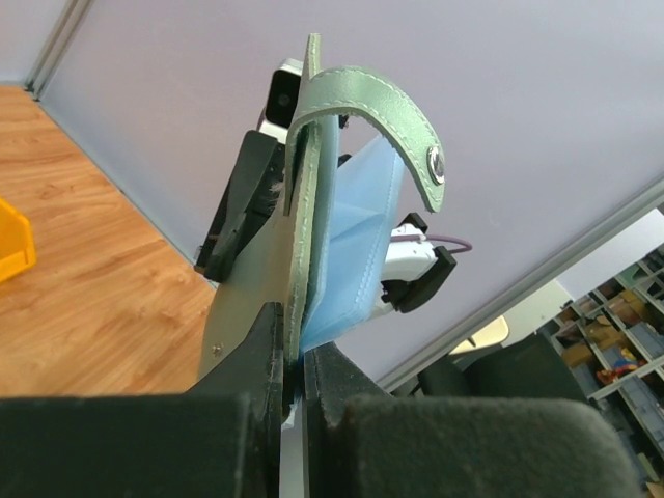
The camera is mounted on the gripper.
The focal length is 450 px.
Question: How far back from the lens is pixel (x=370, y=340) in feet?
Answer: 3.2

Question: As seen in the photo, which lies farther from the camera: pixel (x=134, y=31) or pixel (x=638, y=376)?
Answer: pixel (x=638, y=376)

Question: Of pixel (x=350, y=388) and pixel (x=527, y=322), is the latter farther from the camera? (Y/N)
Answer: Y

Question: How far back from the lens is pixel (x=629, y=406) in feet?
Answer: 15.3

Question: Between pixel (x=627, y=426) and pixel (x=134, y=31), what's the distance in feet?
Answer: 17.9

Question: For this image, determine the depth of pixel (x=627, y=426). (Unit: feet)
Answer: 15.1

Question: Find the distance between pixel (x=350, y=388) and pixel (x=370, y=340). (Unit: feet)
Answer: 3.0

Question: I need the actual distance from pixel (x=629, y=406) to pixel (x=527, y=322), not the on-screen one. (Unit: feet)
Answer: 6.7

